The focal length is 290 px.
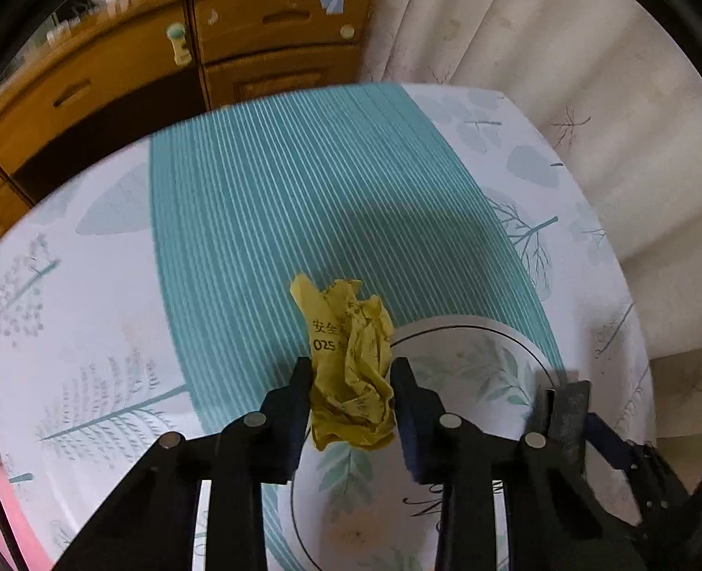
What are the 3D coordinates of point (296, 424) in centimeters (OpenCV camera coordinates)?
(-1.7, 4.2, 8.0)

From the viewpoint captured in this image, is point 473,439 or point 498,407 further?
point 498,407

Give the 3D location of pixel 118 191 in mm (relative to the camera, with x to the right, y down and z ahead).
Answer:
(-164, -68, 147)

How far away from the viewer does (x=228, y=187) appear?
0.161 m

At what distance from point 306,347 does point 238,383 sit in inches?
1.55

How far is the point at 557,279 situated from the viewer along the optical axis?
0.190 metres

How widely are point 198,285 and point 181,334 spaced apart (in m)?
0.028

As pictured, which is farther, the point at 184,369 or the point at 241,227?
the point at 241,227

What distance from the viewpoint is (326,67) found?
49.2cm

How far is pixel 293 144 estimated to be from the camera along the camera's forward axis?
181 millimetres

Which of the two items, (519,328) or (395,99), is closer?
(519,328)

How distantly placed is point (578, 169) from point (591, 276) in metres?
0.150

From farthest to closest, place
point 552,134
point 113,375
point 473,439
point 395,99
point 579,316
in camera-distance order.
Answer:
point 552,134
point 395,99
point 579,316
point 113,375
point 473,439

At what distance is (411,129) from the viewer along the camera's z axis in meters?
0.208

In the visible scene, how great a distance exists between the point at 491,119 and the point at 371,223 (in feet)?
0.690

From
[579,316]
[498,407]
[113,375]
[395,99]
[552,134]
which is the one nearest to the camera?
[113,375]

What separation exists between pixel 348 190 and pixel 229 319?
0.346ft

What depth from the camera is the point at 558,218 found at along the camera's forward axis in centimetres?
21.5

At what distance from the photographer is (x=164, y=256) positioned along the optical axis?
5.54 inches

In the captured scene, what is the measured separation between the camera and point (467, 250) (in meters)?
0.178

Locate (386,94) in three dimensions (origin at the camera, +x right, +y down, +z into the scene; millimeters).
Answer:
(33, -175, 220)

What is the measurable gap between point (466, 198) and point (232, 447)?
0.206 meters

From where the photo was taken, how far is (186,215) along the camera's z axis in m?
0.151
